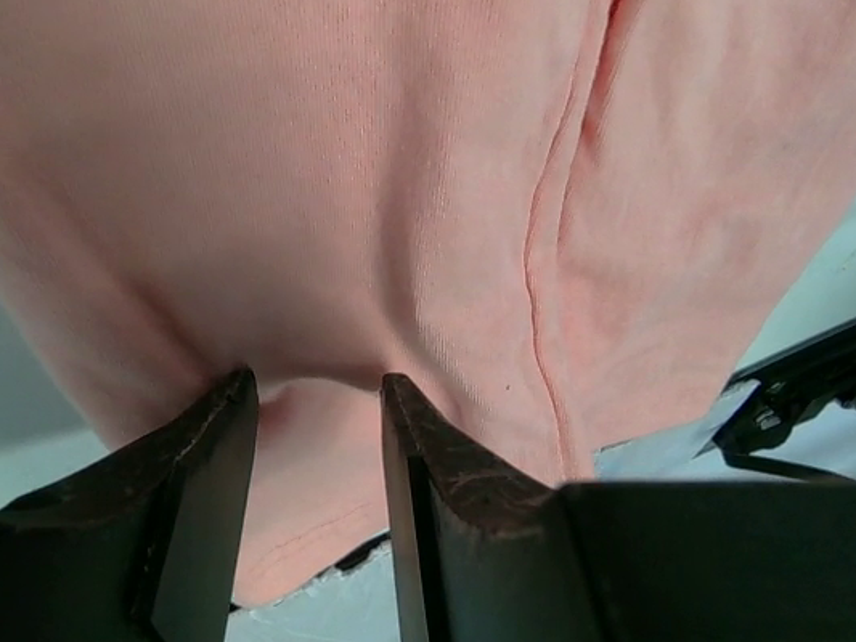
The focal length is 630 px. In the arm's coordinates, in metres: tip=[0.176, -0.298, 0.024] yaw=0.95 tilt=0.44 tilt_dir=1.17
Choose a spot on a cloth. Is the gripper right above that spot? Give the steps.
Cloth: at (522, 167)
Where the gripper would land: (309, 375)
Offset right in the picture ~ 0.050 m
Offset up in the picture ~ 0.045 m
Picture right, in the arm's axes = (cos(yaw), sin(yaw)) = (cos(0.95), sin(0.95)) = (0.582, 0.813)
Picture up, in the arm's axes = (-sin(yaw), cos(yaw)) = (-0.813, 0.582)
Move = offset right * picture right + offset up * picture up = 0.050 * (0.582, 0.813) + 0.045 * (-0.813, 0.582) = (-0.007, 0.067) m
New position = tip + move = (0.176, -0.298) + (-0.007, 0.067) = (0.169, -0.231) m
Distance to move = sqrt((-0.007)**2 + 0.067**2) = 0.067 m
Lined up (within 0.02 m)? 0.067 >= 0.02, so no
